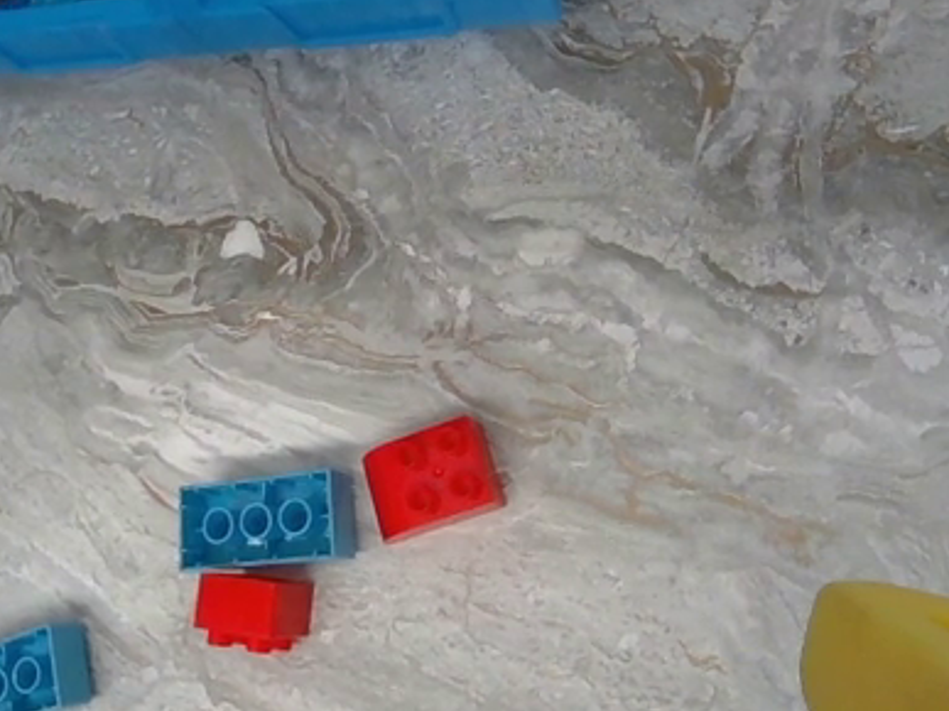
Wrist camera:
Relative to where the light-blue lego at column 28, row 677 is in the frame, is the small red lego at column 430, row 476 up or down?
Up
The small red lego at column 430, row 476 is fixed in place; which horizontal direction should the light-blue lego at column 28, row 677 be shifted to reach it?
Right
